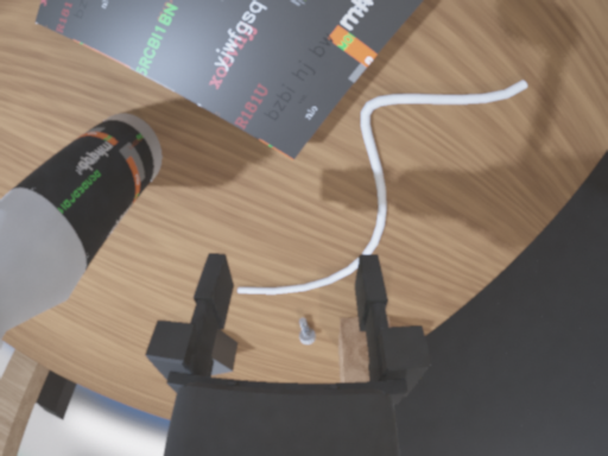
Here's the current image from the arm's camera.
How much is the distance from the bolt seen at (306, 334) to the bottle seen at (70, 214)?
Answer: 28.0 cm
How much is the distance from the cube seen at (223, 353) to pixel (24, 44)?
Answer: 39.7 cm
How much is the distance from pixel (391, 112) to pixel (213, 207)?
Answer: 15.9 cm
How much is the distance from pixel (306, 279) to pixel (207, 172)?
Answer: 14.2 cm
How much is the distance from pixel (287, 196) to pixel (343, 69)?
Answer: 11.3 cm
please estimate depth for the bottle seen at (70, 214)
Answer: 11.8 cm
